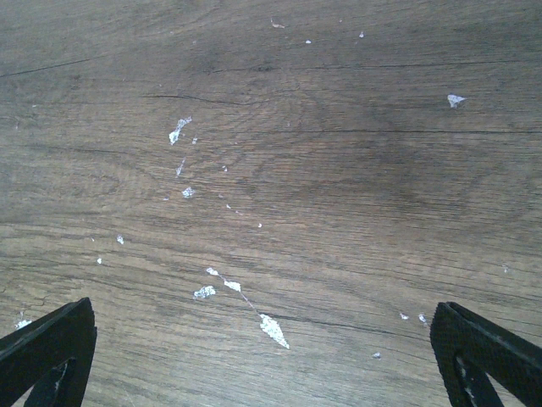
How much distance separates the camera from point (x=358, y=197) in centimetres?
approximately 18.9 centimeters

i need the depth for point (x=377, y=338)
I need it in centimetres.
approximately 17.6 centimeters

Calculate the distance from point (x=358, y=197) to point (x=301, y=17). I need it in centimetres.
approximately 12.6 centimeters

Please estimate how far point (x=377, y=338) lies from point (x=498, y=78). I need it in centimetres.
approximately 15.3 centimeters

In this photo, does point (x=346, y=36) lie less than 11 centimeters from the point the shot was taken from?
no

Figure out the depth difference between point (x=301, y=17) and the closer point (x=498, y=78)
I need it in centimetres.
approximately 4.2 centimeters

